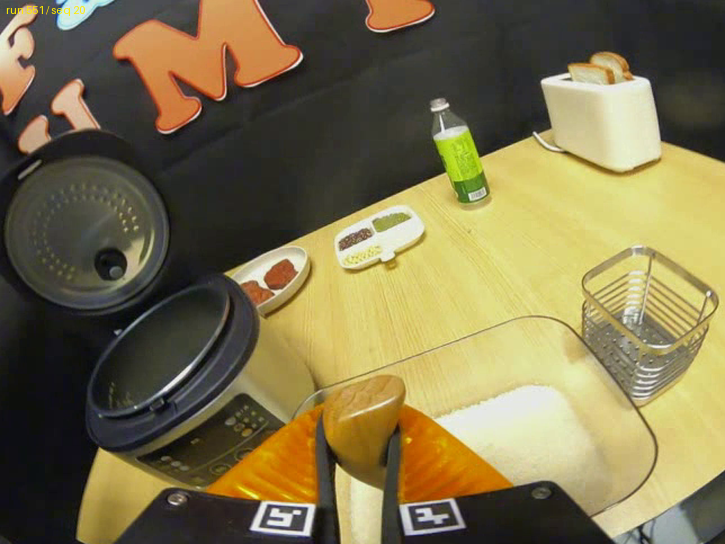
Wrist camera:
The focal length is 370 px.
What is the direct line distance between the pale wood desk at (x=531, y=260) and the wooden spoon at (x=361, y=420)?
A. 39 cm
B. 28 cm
A.
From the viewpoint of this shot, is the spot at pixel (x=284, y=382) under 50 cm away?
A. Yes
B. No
A.
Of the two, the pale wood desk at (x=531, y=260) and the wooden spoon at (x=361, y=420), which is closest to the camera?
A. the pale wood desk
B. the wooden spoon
B.
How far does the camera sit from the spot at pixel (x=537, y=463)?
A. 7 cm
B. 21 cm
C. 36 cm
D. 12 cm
B.
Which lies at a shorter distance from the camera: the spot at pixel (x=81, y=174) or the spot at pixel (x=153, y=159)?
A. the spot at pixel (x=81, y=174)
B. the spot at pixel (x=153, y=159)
A.
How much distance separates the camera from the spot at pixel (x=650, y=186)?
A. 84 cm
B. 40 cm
B.
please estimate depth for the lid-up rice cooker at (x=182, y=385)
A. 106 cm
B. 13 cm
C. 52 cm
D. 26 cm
D.
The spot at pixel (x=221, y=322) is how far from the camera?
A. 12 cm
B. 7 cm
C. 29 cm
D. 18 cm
C.
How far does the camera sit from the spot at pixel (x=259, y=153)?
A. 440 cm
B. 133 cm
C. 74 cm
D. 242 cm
C.
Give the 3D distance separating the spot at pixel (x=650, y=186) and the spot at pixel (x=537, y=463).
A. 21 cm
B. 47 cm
B.
